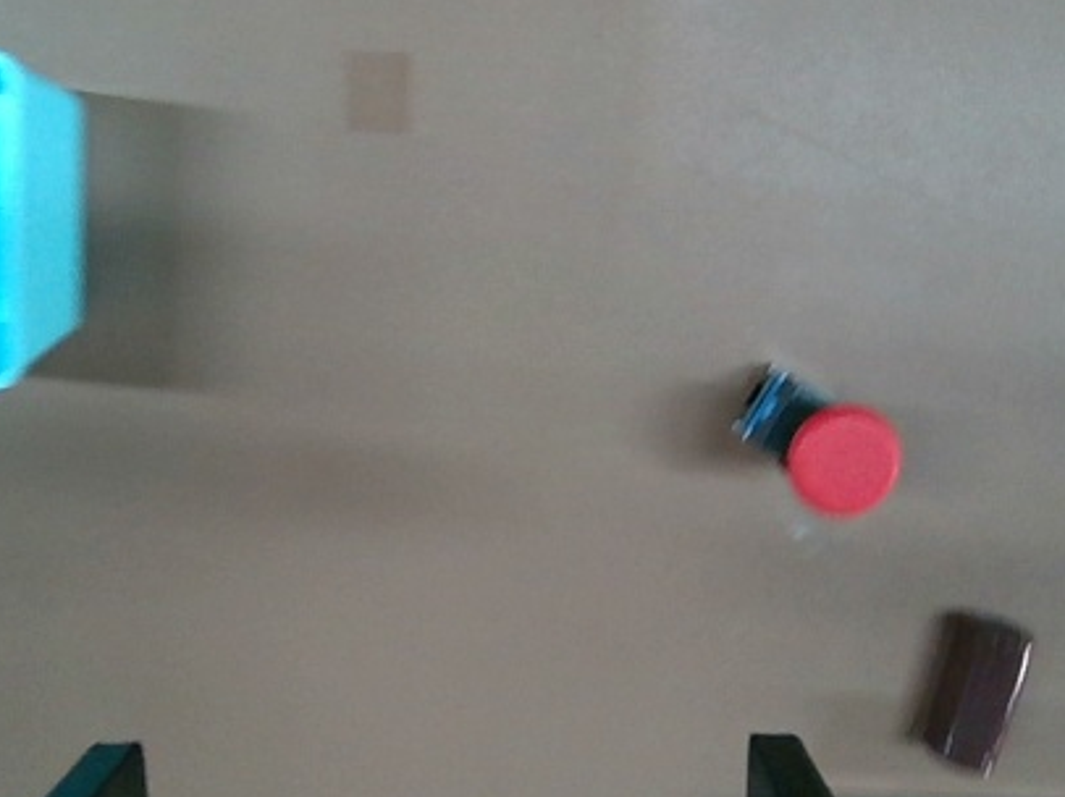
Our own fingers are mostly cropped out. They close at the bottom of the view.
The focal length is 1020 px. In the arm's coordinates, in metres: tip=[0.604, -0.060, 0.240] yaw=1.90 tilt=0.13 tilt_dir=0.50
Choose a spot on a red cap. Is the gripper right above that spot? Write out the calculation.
Red cap: at (843, 460)
Where the gripper would land: (476, 402)
Offset right in the image ~ 0.124 m
Offset up in the image ~ -0.006 m
Image right, in the arm's axes = (cos(yaw), sin(yaw)) = (cos(1.90), sin(1.90)) = (-0.323, 0.946)
Image up, in the arm's axes = (-sin(yaw), cos(yaw)) = (-0.946, -0.323)
Move = offset right * image right + offset up * image up = 0.124 * (-0.323, 0.946) + (-0.006) * (-0.946, -0.323) = (-0.034, 0.119) m
Goal = tip + move = (0.604, -0.060) + (-0.034, 0.119) = (0.570, 0.059) m
Length of the move = sqrt((-0.034)**2 + 0.119**2) = 0.124 m
Lined up (within 0.02 m)? 0.124 >= 0.02, so no
